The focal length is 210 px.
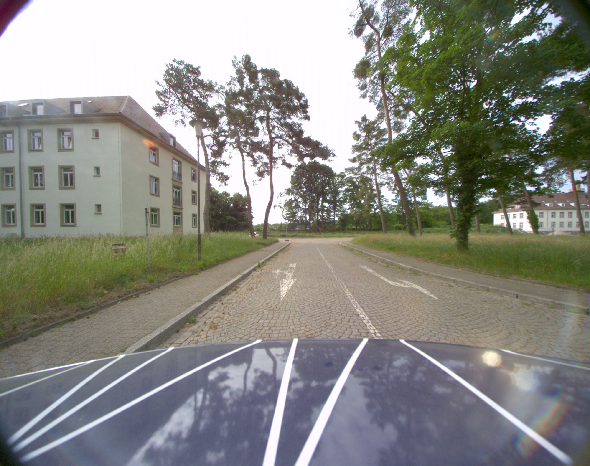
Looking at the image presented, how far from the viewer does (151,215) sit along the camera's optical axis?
22.7 meters

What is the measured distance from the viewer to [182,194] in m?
28.4

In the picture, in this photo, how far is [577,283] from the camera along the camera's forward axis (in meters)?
5.29

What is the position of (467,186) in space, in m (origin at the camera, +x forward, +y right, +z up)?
(8.88, 7.36, 2.10)

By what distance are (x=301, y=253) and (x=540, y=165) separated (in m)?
12.3

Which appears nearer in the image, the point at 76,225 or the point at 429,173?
the point at 429,173

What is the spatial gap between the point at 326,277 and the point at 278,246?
1410cm

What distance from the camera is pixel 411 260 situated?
1053 cm

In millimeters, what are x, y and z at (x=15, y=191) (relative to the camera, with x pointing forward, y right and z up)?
(19646, -26637, 4201)

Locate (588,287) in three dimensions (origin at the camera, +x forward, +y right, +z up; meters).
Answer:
(4.80, 6.78, -1.20)

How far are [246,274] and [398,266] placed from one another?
6.59 metres

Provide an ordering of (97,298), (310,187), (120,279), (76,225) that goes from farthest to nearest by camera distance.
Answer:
(310,187) > (76,225) > (120,279) > (97,298)

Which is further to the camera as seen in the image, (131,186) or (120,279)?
(131,186)

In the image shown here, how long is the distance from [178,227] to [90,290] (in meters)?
25.9

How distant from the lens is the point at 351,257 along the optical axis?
1295cm

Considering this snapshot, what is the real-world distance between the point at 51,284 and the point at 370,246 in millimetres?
17502

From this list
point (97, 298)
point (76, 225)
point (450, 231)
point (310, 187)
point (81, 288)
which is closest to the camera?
point (81, 288)

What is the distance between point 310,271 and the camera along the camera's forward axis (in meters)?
8.26

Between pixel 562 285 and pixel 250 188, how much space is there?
100 ft

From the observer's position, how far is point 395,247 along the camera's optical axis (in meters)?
13.4

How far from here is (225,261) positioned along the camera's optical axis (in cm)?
969

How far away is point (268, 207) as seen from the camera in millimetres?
25106

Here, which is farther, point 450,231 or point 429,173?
point 429,173
